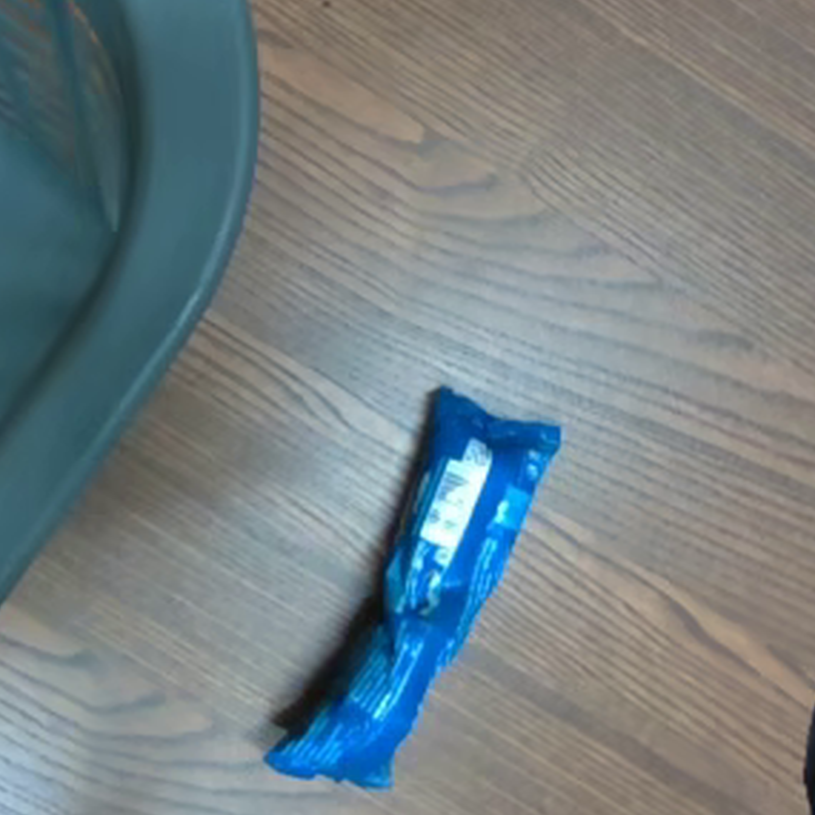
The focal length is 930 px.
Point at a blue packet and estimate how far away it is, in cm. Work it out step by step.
Location: (490, 453)
Endpoints: (332, 777), (500, 419)
Apparent size = sqrt((500 - 332)**2 + (777 - 419)**2) = 395 px
Actual size ~ 17.9 cm
Depth = focal length * actual size / apparent size = 930 * 17.9 / 395 = 42.1 cm
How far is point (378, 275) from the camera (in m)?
0.431
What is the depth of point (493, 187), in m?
0.434
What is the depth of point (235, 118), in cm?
14.5
